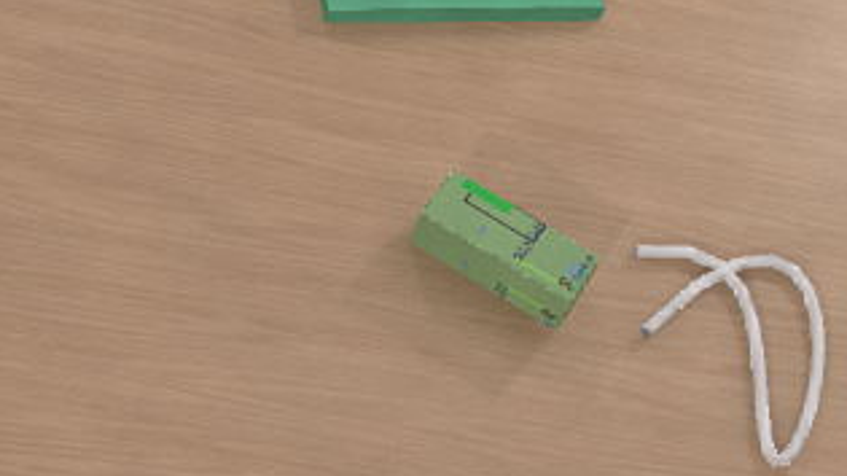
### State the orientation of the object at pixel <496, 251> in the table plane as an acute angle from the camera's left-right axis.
30°

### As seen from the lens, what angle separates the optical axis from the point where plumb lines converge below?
37°

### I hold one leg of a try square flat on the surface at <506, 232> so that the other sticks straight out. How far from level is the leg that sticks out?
90°

